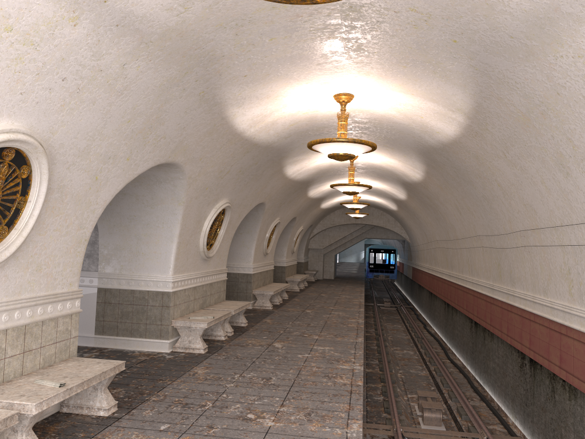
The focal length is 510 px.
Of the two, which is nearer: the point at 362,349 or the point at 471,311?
the point at 362,349

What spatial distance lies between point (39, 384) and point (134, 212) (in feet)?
13.4

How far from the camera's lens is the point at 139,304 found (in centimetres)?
831

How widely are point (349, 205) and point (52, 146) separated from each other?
1281 centimetres

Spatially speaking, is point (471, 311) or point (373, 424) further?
point (471, 311)

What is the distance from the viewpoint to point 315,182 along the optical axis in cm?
1512

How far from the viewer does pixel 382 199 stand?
815 inches

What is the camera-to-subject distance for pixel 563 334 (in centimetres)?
635

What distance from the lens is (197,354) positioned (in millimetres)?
8157

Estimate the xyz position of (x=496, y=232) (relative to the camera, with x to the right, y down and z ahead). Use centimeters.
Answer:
(363, 24, 900)

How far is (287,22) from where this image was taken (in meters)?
4.90

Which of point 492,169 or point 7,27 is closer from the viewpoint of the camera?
point 7,27

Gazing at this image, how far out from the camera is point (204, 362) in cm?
763

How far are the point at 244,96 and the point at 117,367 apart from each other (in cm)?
356

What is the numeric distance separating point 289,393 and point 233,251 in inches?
328

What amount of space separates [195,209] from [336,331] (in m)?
4.34

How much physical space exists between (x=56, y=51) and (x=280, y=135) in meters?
5.38

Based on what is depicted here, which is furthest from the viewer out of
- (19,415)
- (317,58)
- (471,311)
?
(471,311)

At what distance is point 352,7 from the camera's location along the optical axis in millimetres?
4631

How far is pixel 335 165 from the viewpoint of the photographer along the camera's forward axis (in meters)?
13.3

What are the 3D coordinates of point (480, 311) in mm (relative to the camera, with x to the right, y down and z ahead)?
(4026, 1979, 10868)

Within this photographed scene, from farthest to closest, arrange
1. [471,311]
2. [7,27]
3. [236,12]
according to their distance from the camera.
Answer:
[471,311]
[236,12]
[7,27]

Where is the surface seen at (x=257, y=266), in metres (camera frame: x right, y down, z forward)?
(-1.01, 1.36, 14.80)
